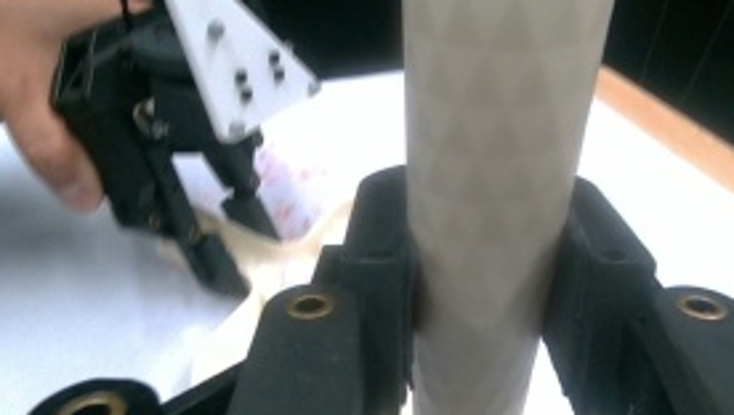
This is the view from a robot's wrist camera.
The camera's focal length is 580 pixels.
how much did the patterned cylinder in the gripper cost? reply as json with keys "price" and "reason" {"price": null, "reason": "can't tell the price from a photo"}
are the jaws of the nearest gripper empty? no, they're holding something
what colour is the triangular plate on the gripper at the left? white
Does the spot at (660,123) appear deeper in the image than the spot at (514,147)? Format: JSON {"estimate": true}
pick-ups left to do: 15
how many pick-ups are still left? 15 pick-ups
